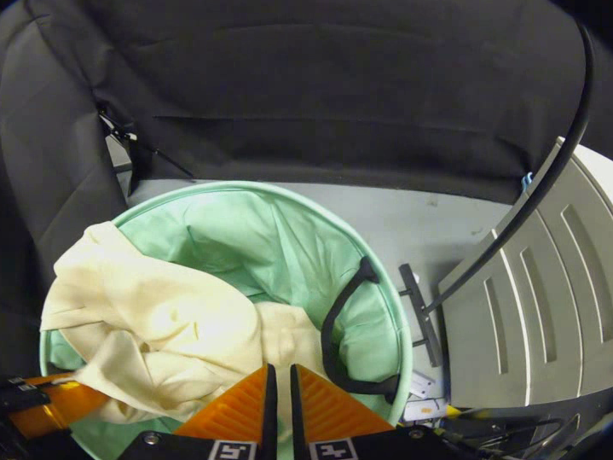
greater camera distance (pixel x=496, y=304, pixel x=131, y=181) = pixel x=131, y=181
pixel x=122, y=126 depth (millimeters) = 672
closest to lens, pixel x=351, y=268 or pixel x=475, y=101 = pixel x=351, y=268
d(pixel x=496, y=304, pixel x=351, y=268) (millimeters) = 380
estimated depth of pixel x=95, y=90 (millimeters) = 550
